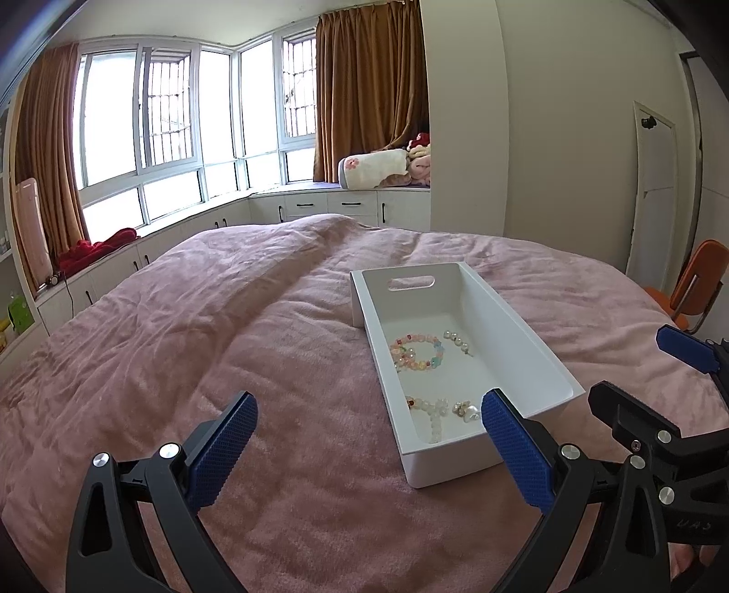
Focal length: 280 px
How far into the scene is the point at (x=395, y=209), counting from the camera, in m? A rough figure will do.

About 1.68 m.

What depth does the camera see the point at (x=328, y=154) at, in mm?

Maybe 2014 mm.

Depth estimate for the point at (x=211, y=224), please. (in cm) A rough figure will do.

The point at (x=211, y=224) sits about 166 cm away.

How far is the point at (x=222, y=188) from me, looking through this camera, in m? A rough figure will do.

The camera is 2.39 m from the point at (x=222, y=188).

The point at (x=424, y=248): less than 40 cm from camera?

No

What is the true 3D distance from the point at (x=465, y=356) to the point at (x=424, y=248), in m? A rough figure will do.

Approximately 0.43 m.

